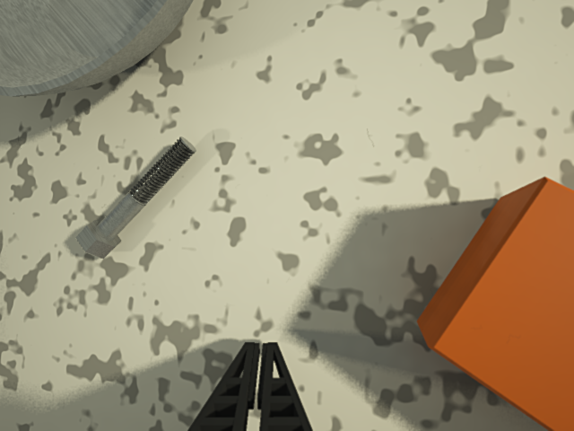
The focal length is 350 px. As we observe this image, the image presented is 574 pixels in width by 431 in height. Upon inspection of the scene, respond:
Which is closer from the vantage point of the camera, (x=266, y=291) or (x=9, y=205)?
(x=266, y=291)

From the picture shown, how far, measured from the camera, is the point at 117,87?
5.80 inches

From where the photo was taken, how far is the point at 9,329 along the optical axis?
15.0cm

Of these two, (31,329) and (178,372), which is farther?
(31,329)

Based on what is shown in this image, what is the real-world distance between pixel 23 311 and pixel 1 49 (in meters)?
0.108

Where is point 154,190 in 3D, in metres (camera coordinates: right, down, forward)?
(-0.049, -0.009, 0.130)

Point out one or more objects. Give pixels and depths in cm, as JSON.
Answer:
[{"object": "bolt", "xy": [108, 230], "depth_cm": 13.0}]

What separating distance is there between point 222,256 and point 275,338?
0.034 metres

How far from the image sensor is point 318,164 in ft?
0.394

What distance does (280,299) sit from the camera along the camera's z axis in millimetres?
119

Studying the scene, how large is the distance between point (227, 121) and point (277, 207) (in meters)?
0.039

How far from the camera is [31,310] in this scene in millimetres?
148

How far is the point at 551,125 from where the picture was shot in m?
0.102

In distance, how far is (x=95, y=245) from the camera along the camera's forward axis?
0.128 meters

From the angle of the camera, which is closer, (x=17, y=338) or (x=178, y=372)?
(x=178, y=372)

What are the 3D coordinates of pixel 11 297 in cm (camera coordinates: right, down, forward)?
(-12.0, 3.6, 15.2)

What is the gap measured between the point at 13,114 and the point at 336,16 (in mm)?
152

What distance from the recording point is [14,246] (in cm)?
15.4
